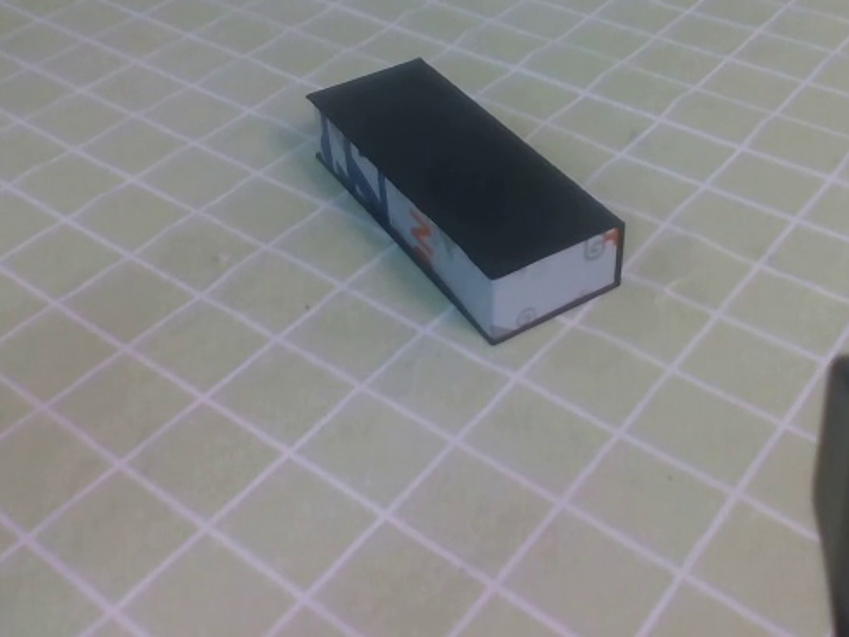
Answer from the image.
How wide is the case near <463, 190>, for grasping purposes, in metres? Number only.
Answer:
0.074
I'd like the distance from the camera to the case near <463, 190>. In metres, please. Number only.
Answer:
0.448
